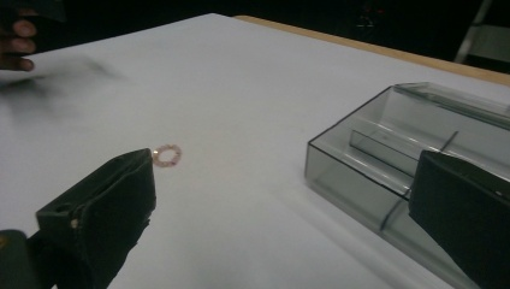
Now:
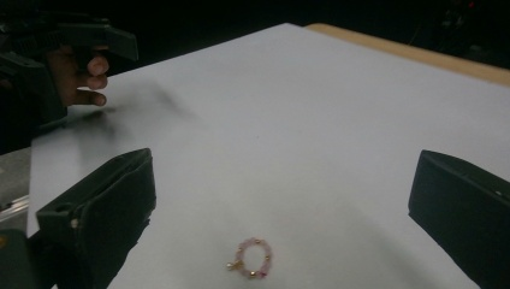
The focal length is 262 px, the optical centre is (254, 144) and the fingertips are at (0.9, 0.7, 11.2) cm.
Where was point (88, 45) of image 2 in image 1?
[13, 7]
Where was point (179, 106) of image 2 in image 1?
[112, 72]
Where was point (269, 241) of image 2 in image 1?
[179, 146]
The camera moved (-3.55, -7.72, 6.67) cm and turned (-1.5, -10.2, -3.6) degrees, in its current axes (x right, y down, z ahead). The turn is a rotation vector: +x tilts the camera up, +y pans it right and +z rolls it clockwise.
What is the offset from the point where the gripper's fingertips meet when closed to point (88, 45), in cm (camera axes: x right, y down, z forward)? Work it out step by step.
Match in image 1: (13, 7)
Lens distortion: small
Corrected for the turn = (13, 7) rotated by (1.5, 10.2, 3.6) degrees = (93, 4)
Disparity in y = 4 - 45 = -41 px
Pixels from centre = 4 - 144 = -140 px
Depth = (focal length · move down - pixels from centre · move ahead) / disparity = (262 · (-7.72) - (-140) · 6.67) / (-41) = (-2022.64 - (-933.8)) / (-41) = -1088.84 / (-41) = 26.6 cm
Right of the camera ≈ -17.0 cm
Down from the camera ≈ -10.2 cm
From the fingertips = (right, down, depth) - fingertips = (-17.0, -10.2, 26.6) - (0.9, 0.7, 11.2) = (-17.9, -10.9, 15.4) cm
Is that point where the fingertips would close? no
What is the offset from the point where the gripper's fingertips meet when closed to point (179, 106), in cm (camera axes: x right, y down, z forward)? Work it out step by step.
Match in image 1: (112, 72)
Lens distortion: small
Corrected for the turn = (112, 72) rotated by (1.5, 10.2, 3.6) degrees = (171, 63)
Disparity in y = 63 - 106 = -43 px
Pixels from centre = 63 - 144 = -81 px
Depth = (focal length · move down - pixels from centre · move ahead) / disparity = (262 · (-7.72) - (-81) · 6.67) / (-43) = (-2022.64 - (-540.27)) / (-43) = -1482.37 / (-43) = 34.5 cm
Right of the camera = (x - centre x) · depth / focal length = (179 - 254) · 34.5 / 262 = -9.9 cm
Down from the camera = (y - centre y) · depth / focal length = (106 - 144) · 34.5 / 262 = -5.0 cm
From the fingertips = (right, down, depth) - fingertips = (-9.9, -5.0, 34.5) - (0.9, 0.7, 11.2) = (-10.8, -5.7, 23.3) cm
Is that point where the fingertips would close? no
